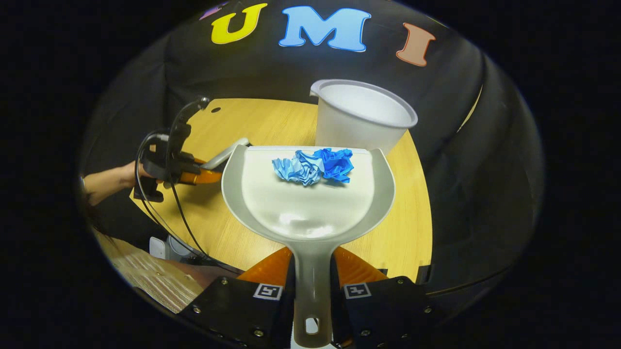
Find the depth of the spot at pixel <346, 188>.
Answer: 18.4 centimetres
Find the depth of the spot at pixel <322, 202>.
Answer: 17.5 centimetres
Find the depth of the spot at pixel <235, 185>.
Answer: 16.7 centimetres
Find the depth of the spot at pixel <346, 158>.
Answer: 17.7 centimetres
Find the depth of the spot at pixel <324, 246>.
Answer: 12.1 centimetres
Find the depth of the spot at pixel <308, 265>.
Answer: 10.3 centimetres
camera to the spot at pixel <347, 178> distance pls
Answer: 17.2 centimetres
